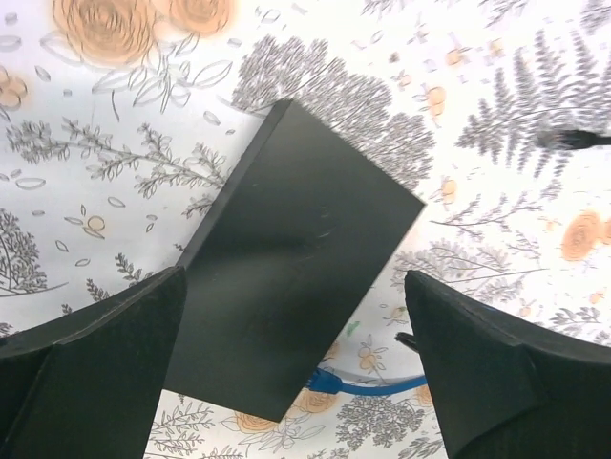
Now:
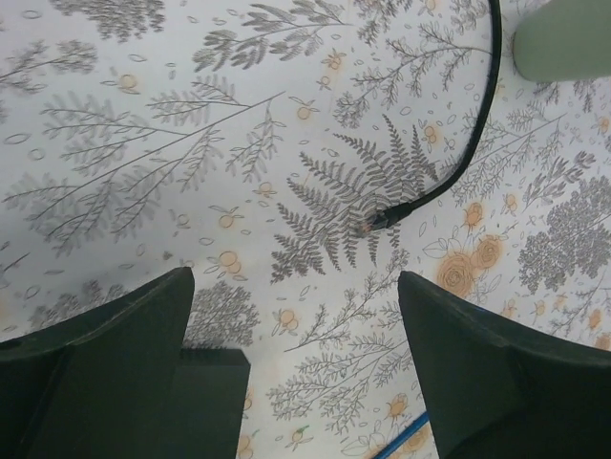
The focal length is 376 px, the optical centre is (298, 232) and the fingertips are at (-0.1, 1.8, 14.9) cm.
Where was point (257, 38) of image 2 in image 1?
out of view
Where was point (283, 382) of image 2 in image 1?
[415, 250]
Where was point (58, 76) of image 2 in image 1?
out of view
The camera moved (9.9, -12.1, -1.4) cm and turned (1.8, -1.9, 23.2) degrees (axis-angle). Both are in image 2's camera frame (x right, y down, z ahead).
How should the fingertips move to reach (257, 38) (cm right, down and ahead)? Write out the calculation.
Same point in image 1: out of view, so can't triangulate
Depth ≈ 23.2 cm
Right of the camera = (x - centre x) · depth / focal length = (257 - 298) · 23.2 / 376 = -2.5 cm
Down from the camera = (y - centre y) · depth / focal length = (38 - 232) · 23.2 / 376 = -12.0 cm
From the fingertips = (right, down, depth) - fingertips = (-2.5, -12.0, 23.2) - (-0.1, 1.8, 14.9) = (-2.4, -13.8, 8.3) cm
Between the fingers? no
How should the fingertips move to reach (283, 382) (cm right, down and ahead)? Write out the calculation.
Same point in image 1: (415, 250)
Lens distortion: small
Without the rotation = (415, 250) rotated by (-1.8, 1.9, -23.2) degrees = (428, 211)
Parallax in y = 211 - 382 = -171 px
Pixels from centre = 211 - 232 = -21 px
Depth = (focal length · move down - pixels from centre · move ahead) / parallax = (376 · (-12.1) - (-21) · (-1.4)) / (-171) = (-4549.6 - 29.4) / (-171) = -4579 / (-171) = 26.8 cm
Right of the camera = (x - centre x) · depth / focal length = (283 - 298) · 26.8 / 376 = -1.1 cm
Down from the camera = (y - centre y) · depth / focal length = (382 - 232) · 26.8 / 376 = 10.7 cm
From the fingertips = (right, down, depth) - fingertips = (-1.1, 10.7, 26.8) - (-0.1, 1.8, 14.9) = (-1.0, 8.9, 11.9) cm
Between the fingers? no
